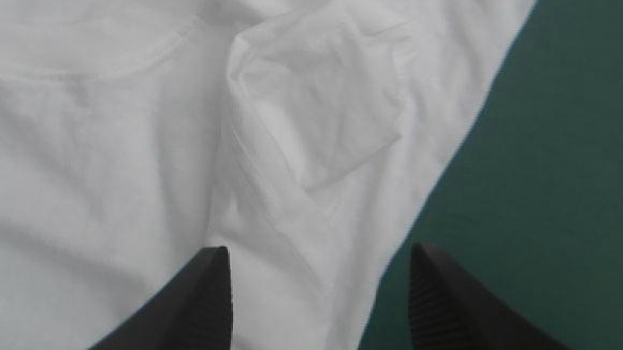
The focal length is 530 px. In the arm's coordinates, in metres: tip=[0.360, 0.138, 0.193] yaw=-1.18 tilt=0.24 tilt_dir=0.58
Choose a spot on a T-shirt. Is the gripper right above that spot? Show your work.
T-shirt: at (260, 84)
Spot straight below the gripper: (322, 189)
Offset right in the image ≈ -0.026 m
Offset up in the image ≈ 0.043 m
Image right, in the arm's axes = (cos(yaw), sin(yaw)) = (cos(-1.18), sin(-1.18)) = (0.381, -0.925)
Image up, in the arm's axes = (-sin(yaw), cos(yaw)) = (0.925, 0.381)
Move = offset right × image right + offset up × image up = -0.026 × (0.381, -0.925) + 0.043 × (0.925, 0.381) = (0.030, 0.040) m
New position = tip + move = (0.360, 0.138) + (0.030, 0.040) = (0.390, 0.178) m
Distance to move = √(0.030² + 0.040²) = 0.050 m
Lined up (within 0.02 m)? 0.050 ≥ 0.02, so no
